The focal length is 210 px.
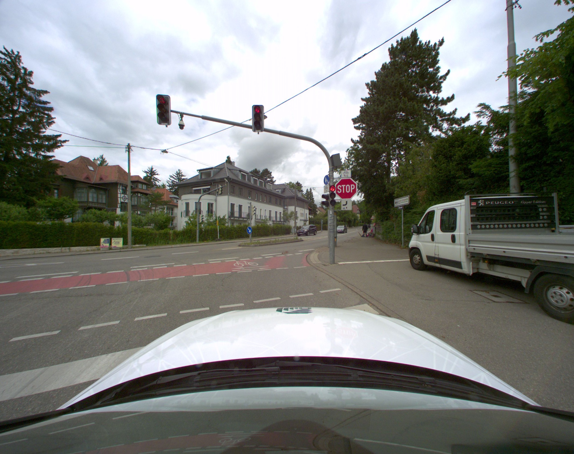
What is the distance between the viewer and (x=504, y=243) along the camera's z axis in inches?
163

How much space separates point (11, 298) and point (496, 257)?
10.6 metres

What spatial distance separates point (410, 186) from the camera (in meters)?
12.8

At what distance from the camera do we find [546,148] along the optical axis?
5.89 metres

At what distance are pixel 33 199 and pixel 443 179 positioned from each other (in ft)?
140

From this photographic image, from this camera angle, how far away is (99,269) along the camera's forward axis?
8410mm

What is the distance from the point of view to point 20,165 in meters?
26.3

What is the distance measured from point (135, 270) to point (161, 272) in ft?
3.98

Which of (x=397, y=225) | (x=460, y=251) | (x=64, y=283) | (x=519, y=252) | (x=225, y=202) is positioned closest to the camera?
(x=519, y=252)

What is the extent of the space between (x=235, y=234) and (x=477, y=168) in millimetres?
26414

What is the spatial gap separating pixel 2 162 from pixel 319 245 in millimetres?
39096

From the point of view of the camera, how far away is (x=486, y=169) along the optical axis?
750 centimetres

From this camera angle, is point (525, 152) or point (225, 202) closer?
point (525, 152)

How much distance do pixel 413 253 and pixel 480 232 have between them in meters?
2.45

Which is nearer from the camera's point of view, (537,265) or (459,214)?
(537,265)

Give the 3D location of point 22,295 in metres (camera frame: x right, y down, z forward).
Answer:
(-6.33, 1.63, 5.06)

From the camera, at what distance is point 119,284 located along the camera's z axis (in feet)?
19.5

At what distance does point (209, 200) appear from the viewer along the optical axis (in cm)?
3581

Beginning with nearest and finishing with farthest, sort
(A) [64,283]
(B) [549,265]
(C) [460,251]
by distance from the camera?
(B) [549,265], (C) [460,251], (A) [64,283]

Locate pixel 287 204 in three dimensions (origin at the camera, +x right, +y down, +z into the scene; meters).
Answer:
(-0.88, -5.76, 60.03)

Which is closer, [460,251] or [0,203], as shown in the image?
[460,251]

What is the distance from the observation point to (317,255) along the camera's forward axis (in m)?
11.6

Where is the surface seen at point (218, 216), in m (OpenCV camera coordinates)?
(-12.26, -1.63, 36.40)
